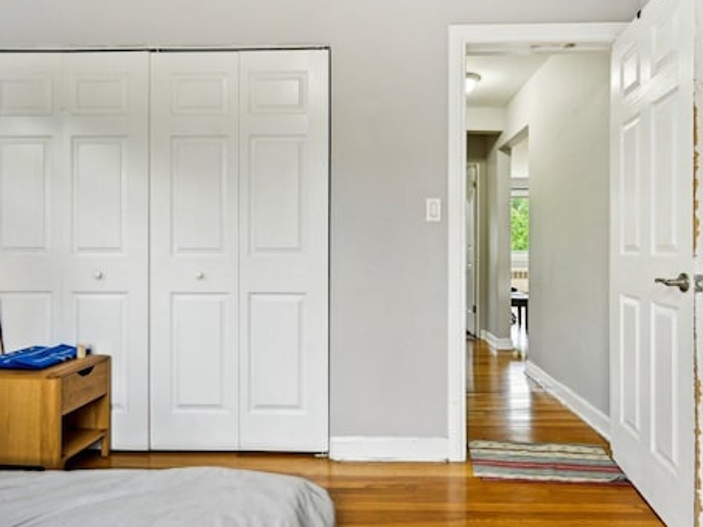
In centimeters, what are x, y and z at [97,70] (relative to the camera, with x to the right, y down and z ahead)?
(-126, -96, 255)

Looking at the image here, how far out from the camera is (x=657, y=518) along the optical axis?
2.05 m

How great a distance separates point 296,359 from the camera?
2607mm

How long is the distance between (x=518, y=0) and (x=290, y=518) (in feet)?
8.11

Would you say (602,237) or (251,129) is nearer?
(251,129)

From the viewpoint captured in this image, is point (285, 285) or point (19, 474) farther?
point (285, 285)

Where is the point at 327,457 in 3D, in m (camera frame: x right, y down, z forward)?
(-0.12, 0.95, 2.62)

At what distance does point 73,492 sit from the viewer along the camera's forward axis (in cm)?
122

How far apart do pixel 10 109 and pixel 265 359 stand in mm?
1778

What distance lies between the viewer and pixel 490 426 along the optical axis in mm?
3071

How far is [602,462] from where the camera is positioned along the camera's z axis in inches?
99.6

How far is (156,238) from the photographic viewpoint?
102 inches

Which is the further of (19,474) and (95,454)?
(95,454)

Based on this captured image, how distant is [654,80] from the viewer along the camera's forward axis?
1980 millimetres

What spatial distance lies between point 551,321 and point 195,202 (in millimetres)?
2697

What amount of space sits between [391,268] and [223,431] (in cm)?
116

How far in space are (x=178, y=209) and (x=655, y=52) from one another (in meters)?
2.19

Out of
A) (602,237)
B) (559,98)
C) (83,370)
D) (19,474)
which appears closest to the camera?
(19,474)

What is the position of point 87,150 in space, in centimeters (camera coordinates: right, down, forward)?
(-130, -56, 258)

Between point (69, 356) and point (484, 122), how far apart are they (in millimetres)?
4387

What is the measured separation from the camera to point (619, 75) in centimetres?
235

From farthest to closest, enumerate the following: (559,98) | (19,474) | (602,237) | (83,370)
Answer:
(559,98) → (602,237) → (83,370) → (19,474)

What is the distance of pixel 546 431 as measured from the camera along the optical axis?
300 centimetres
